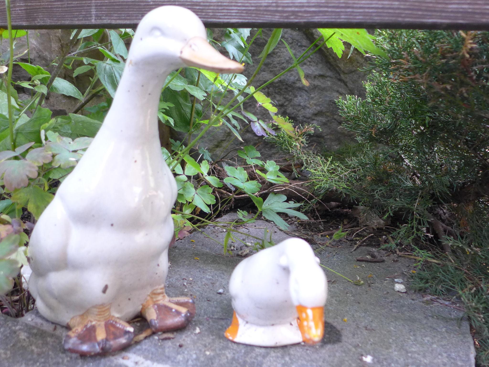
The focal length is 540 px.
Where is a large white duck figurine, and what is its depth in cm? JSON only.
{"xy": [121, 204], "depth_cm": 52.2}
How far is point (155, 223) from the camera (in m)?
0.549
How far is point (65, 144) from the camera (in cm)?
60.1
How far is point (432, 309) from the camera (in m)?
0.704
